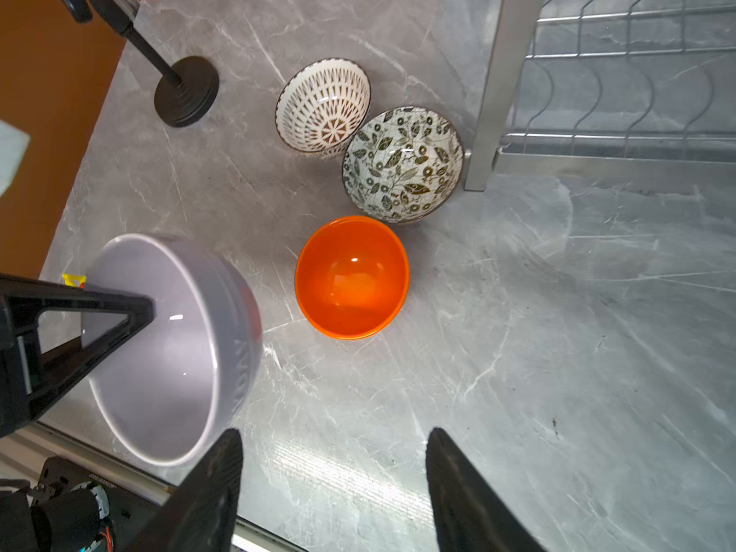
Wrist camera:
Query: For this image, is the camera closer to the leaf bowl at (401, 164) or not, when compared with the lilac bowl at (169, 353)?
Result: nope
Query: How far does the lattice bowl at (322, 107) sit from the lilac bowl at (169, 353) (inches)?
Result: Looks like 12.5 in.
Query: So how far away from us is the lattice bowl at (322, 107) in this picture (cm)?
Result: Approximately 38.2 cm.
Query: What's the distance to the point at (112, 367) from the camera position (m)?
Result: Approximately 0.178 m.
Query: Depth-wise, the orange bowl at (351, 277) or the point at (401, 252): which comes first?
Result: Going with the point at (401, 252).
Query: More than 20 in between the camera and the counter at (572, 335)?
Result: nope
